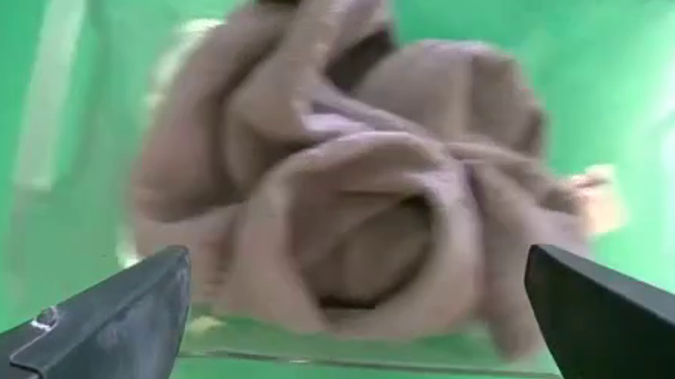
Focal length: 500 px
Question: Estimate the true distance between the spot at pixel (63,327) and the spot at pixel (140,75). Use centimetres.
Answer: 21.1 centimetres

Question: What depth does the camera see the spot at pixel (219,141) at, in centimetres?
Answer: 18.3 centimetres

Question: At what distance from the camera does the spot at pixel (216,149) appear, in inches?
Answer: 7.2 inches

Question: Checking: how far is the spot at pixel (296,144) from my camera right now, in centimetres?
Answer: 17.2 centimetres

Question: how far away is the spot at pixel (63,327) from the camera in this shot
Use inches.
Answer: 2.6 inches

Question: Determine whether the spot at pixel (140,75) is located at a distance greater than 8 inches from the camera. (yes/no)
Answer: Yes

